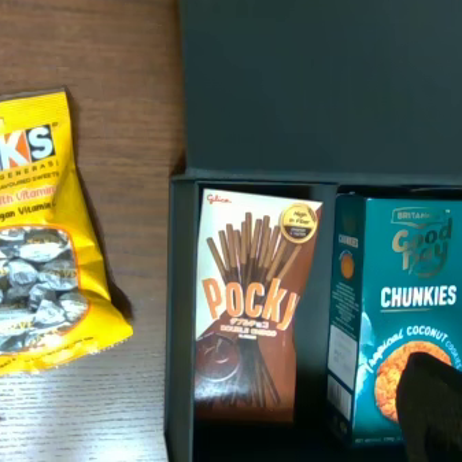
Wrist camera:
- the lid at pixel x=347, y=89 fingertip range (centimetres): 20.3
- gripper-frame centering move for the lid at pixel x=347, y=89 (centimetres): right 8.7; up 2.6
